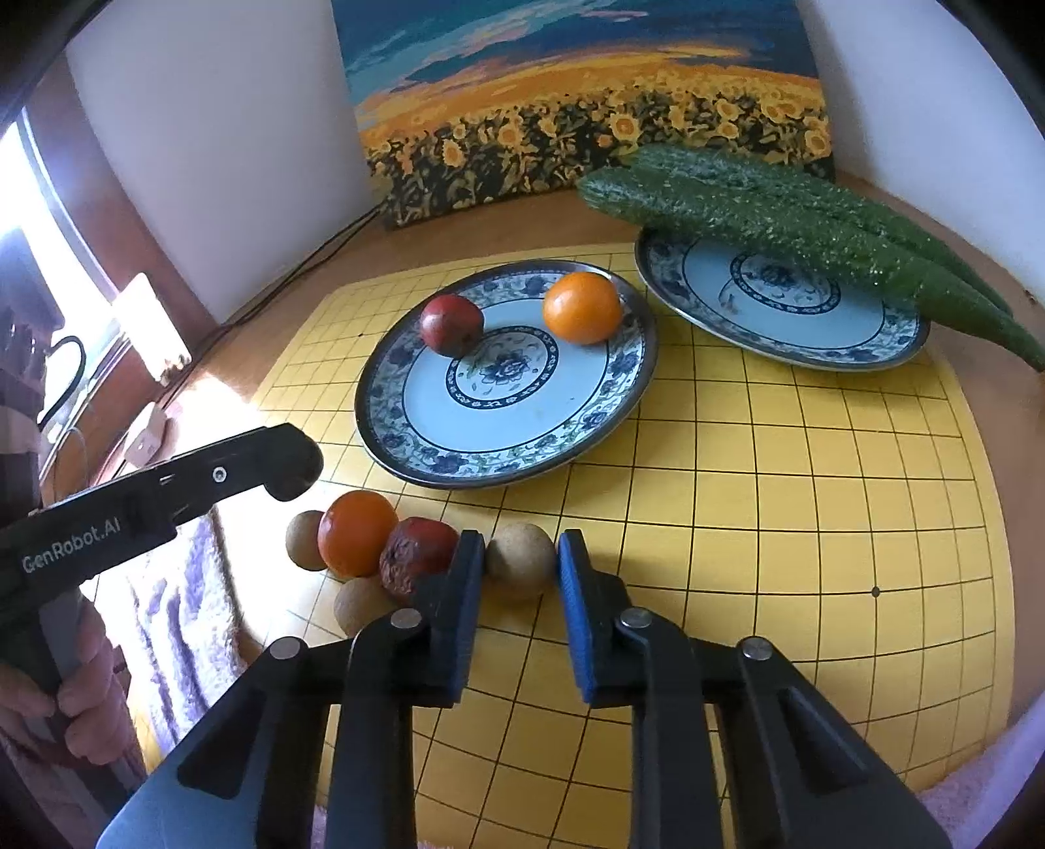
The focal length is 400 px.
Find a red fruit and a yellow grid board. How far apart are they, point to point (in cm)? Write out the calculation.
Red fruit: pixel (452, 325), depth: about 18.8 cm
Yellow grid board: pixel (752, 471), depth: about 13.2 cm
Difference in the image plane: about 13.7 cm
Depth difference = 18.8 - 13.2 = 5.6 cm
Total distance = sqrt(difference in the image plane^2 + depth difference^2) = sqrt(13.7^2 + 5.6^2) = 14.8 cm
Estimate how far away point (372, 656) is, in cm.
6.5
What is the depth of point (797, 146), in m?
0.242
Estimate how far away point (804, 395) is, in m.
0.142
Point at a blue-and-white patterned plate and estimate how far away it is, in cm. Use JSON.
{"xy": [405, 445], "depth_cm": 17.6}
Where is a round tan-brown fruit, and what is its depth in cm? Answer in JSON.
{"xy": [521, 560], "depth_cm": 11.7}
